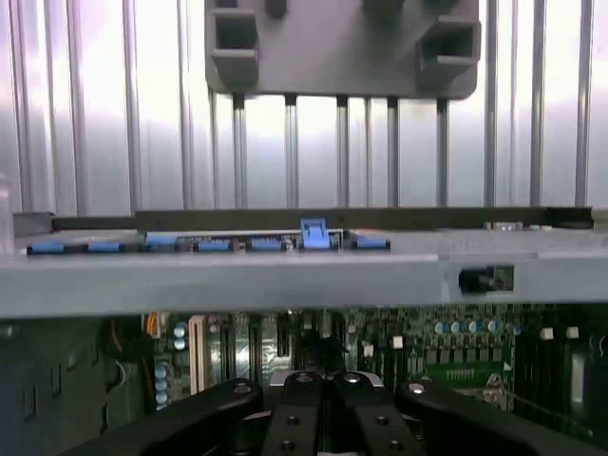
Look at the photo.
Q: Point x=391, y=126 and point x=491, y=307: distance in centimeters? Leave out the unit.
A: 15.9
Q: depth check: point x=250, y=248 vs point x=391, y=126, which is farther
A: point x=391, y=126
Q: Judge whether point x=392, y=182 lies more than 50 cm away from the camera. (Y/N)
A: N
